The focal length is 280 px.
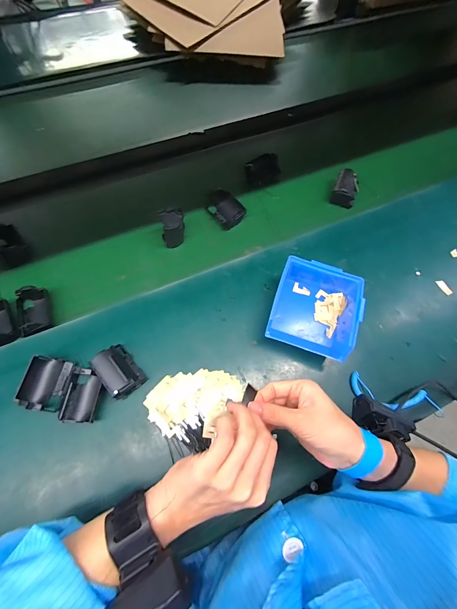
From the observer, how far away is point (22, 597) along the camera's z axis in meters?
0.193

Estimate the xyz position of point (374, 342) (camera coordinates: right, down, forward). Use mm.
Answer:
(239, 63, 460)

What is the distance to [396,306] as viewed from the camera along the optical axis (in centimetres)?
49.0

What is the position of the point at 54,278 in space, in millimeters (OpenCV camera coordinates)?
(-320, -47, 516)

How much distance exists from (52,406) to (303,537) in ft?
1.161

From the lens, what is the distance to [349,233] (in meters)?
0.524

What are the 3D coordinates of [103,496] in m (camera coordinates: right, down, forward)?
(-0.163, 0.250, 0.366)

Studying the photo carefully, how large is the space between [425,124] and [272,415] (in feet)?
3.668

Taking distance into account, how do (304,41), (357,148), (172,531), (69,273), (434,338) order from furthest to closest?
1. (357,148)
2. (304,41)
3. (69,273)
4. (434,338)
5. (172,531)

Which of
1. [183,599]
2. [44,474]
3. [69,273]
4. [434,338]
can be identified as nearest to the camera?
[183,599]

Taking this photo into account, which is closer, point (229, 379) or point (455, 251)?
point (229, 379)

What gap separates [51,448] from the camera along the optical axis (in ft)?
1.262

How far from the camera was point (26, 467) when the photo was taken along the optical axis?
0.375 metres

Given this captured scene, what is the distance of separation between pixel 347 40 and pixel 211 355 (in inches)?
43.20

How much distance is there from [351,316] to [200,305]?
0.238 m

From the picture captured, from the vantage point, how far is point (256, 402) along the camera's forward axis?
300 mm

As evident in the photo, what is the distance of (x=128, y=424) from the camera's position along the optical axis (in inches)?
15.60

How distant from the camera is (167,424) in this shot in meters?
0.393

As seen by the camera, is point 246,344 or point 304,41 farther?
point 304,41

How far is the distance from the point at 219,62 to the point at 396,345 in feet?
2.728

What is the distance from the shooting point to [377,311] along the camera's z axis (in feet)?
1.567

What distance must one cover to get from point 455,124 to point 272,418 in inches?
40.78

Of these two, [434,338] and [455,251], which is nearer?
[434,338]
